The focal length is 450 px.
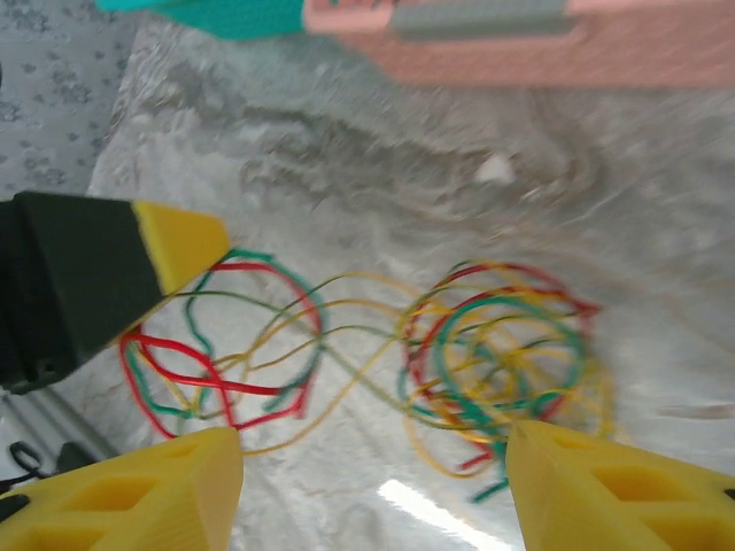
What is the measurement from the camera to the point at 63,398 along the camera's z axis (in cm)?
48.9

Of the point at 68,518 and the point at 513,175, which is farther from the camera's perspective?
the point at 513,175

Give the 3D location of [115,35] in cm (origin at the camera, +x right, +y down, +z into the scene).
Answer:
(-34.7, -33.0, 60.7)

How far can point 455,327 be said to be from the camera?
0.246m

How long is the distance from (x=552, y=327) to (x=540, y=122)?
111 mm

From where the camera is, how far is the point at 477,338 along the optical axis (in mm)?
237

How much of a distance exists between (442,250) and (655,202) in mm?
106

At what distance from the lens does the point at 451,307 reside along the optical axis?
0.817 feet

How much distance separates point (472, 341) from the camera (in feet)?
0.783

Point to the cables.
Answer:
[494,367]

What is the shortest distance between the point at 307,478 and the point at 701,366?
0.222 m

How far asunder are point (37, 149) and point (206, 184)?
322 millimetres

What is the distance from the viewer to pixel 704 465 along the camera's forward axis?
0.175 m

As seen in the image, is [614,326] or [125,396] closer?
[614,326]

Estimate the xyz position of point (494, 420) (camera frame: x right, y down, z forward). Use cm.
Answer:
(6.3, 7.2, 22.4)

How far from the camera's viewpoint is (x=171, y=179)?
1.465 feet

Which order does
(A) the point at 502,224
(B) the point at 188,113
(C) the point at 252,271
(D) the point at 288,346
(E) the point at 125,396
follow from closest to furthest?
(A) the point at 502,224 < (D) the point at 288,346 < (C) the point at 252,271 < (E) the point at 125,396 < (B) the point at 188,113

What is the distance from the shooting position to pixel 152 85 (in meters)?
0.511
